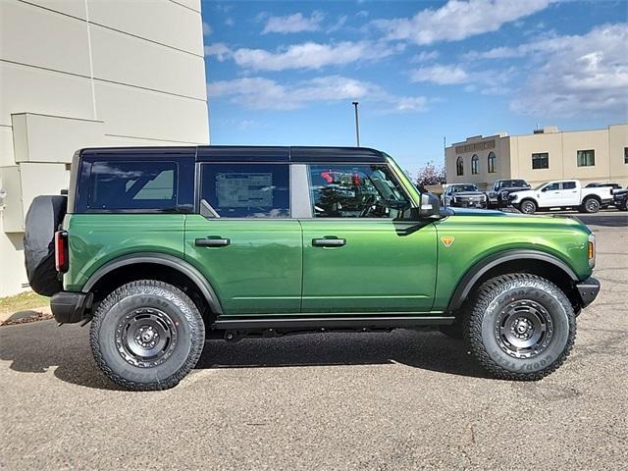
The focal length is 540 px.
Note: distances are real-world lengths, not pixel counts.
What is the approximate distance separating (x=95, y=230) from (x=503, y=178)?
4725 centimetres

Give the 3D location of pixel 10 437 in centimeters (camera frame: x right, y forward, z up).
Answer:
(-207, 368, -138)

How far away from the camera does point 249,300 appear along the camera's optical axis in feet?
14.8

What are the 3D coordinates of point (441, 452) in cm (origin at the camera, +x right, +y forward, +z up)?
(78, 330, -133)

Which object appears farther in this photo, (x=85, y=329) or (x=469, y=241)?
(x=85, y=329)

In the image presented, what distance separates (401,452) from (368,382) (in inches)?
48.8

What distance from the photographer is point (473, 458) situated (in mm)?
3221

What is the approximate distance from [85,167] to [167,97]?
7683 mm

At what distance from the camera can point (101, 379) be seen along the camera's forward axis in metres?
4.78

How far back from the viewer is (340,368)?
4.92 meters

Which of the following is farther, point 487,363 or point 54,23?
point 54,23

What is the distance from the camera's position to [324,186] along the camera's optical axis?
4.65 meters

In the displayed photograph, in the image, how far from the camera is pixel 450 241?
452 centimetres

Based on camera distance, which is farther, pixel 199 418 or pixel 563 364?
pixel 563 364

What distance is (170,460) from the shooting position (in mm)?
3277

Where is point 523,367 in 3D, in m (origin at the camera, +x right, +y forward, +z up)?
(1.75, 4.49, -1.10)

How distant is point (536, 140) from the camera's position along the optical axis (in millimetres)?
46438

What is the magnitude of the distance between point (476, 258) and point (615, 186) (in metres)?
27.4

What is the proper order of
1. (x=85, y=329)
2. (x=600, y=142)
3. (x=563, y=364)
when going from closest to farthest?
(x=563, y=364)
(x=85, y=329)
(x=600, y=142)

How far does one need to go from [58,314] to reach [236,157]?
193 centimetres

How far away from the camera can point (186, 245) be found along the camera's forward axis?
4.39 m

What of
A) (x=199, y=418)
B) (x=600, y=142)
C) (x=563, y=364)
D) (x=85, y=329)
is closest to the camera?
(x=199, y=418)

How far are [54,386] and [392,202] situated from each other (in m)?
3.31
